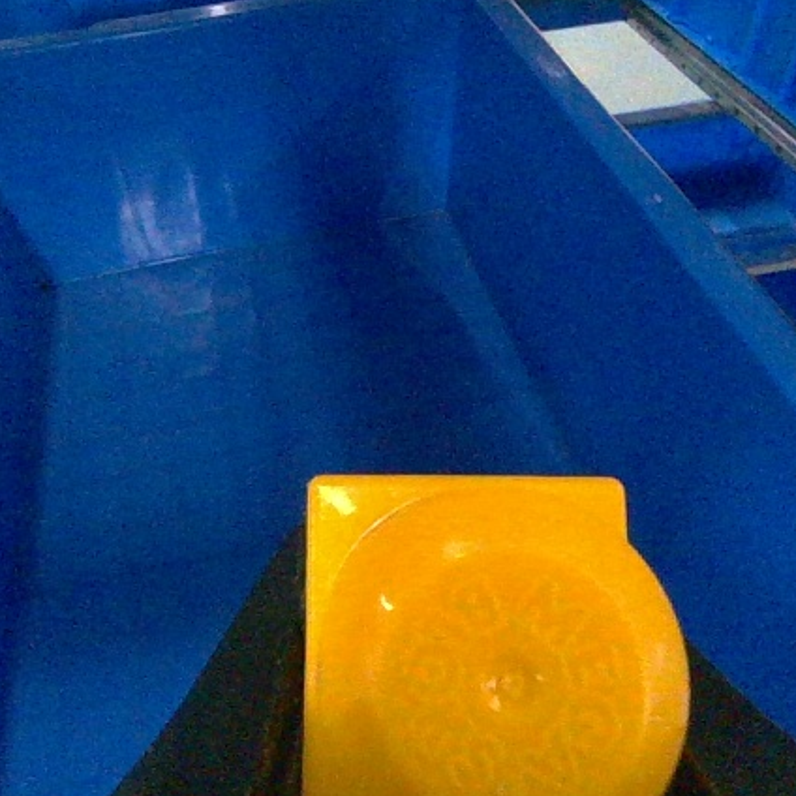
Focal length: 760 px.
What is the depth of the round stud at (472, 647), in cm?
6.6
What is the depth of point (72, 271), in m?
0.549
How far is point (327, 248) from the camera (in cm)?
55.6
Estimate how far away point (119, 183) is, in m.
0.509
